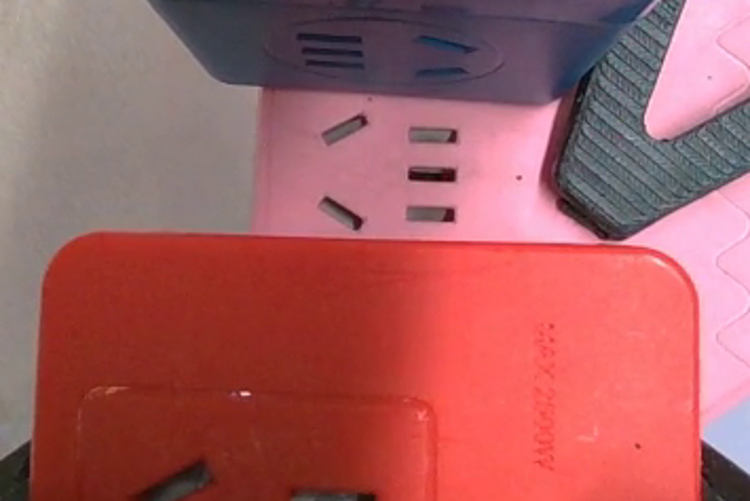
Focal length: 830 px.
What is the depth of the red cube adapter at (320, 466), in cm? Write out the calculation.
True size ≈ 6.2 cm
Edge pixels: (32, 466), (698, 466)
Apparent size = 698 - 32 = 666 px
Depth = focal length × true size / apparent size = 830 × 6.2 / 666 = 7.7 cm
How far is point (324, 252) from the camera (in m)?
0.078
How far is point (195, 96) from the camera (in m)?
0.278
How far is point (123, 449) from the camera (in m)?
0.076
